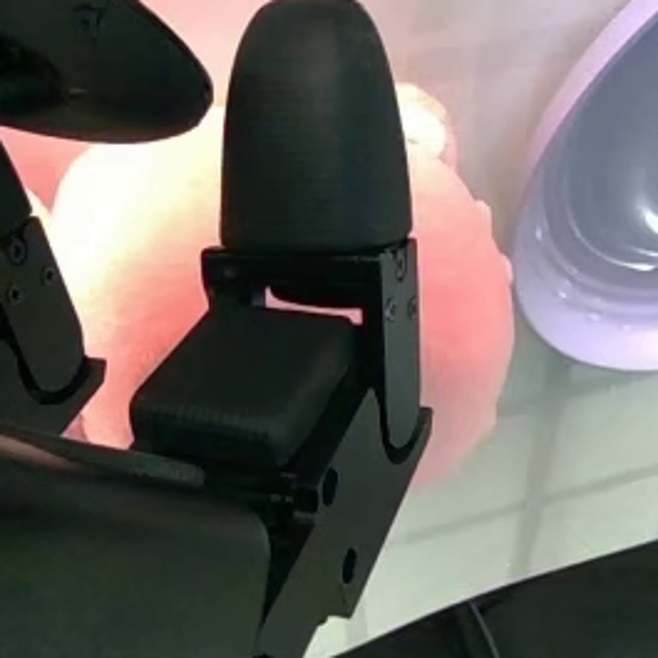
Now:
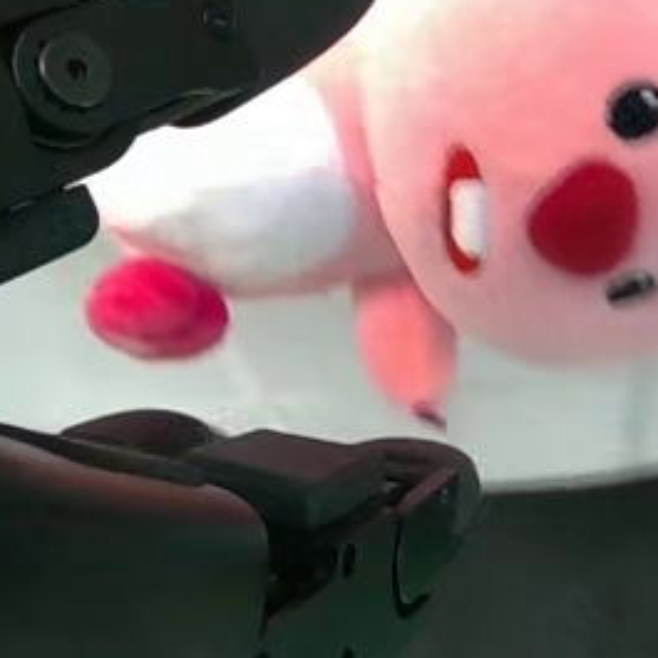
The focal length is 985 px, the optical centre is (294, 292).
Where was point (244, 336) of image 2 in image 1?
out of view
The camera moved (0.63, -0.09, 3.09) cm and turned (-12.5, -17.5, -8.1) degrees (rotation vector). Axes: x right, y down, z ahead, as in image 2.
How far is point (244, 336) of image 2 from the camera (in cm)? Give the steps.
Match in image 1: out of view, so can't triangulate
Estimated depth ≈ 41.1 cm
